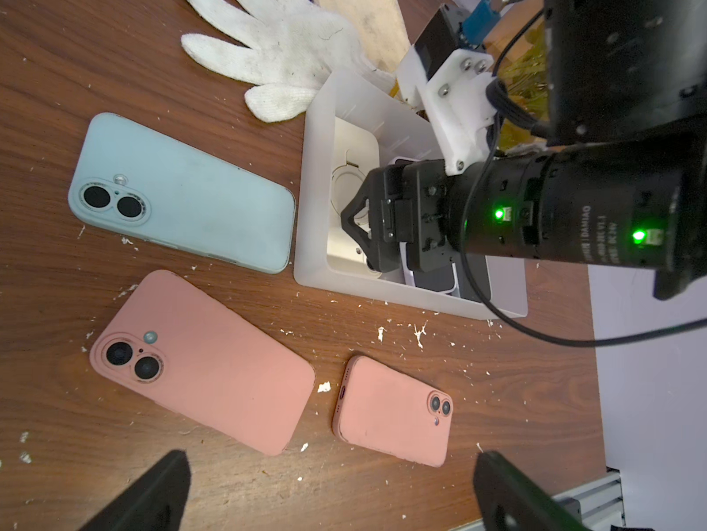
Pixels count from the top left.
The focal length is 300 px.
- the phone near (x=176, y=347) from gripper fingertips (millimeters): 158
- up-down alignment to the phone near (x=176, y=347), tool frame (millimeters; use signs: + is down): 46
